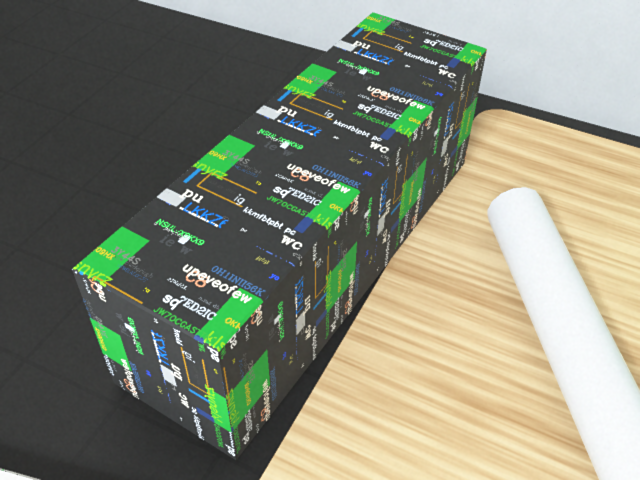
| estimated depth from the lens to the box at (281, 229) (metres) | 0.239 |
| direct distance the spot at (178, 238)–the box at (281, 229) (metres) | 0.034 |
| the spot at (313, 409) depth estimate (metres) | 0.269 |
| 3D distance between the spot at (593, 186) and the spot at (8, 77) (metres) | 0.330 |
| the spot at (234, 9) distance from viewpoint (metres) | 0.837 |
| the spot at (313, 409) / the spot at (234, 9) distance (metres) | 0.666 |
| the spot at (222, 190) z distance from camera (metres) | 0.252 |
